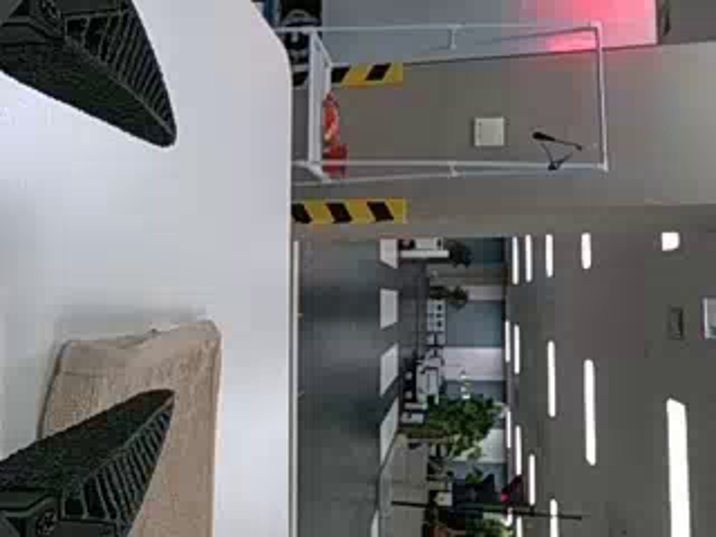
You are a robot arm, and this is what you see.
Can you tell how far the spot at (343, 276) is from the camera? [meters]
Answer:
The camera is 4.740 m from the spot at (343, 276).
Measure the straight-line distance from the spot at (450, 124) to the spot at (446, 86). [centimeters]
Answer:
About 17.9 cm, straight-line.
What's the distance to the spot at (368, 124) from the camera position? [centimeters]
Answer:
It's roughly 219.8 cm from the lens.
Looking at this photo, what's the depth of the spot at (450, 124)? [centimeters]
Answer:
The camera is 212.1 cm from the spot at (450, 124).
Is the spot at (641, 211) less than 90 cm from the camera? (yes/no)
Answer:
no
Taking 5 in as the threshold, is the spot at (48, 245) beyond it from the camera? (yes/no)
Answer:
yes
